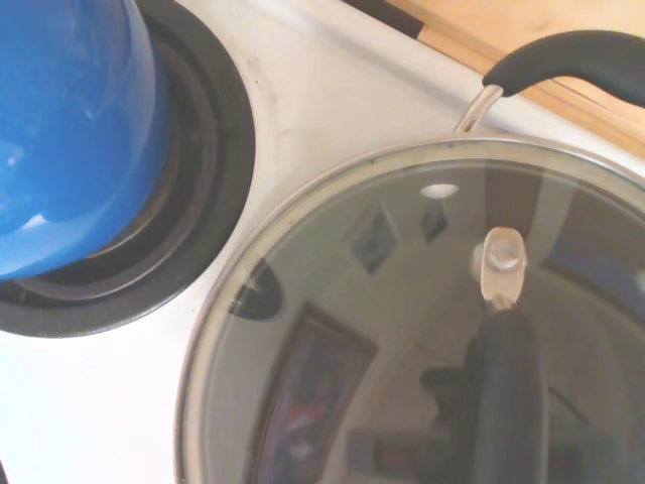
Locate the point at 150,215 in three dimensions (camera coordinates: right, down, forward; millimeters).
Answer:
(-87, -15, 292)

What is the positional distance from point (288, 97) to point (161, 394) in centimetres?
15.7

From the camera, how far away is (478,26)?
0.313 m

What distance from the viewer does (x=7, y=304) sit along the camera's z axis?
0.943ft

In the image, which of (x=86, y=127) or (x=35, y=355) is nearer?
(x=86, y=127)

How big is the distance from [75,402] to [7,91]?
148mm

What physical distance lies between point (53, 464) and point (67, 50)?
18.2 centimetres

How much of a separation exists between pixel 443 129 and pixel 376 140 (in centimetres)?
3.4

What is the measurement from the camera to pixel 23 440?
10.96 inches

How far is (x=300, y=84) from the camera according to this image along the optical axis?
308mm

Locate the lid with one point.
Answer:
(424, 333)

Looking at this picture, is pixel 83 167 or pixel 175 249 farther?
pixel 175 249

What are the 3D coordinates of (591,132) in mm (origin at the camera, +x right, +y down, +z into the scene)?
(130, -56, 304)

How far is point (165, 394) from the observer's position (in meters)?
0.281

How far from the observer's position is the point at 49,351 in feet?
0.936

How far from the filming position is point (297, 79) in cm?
30.8

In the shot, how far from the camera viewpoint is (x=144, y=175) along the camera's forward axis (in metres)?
0.271
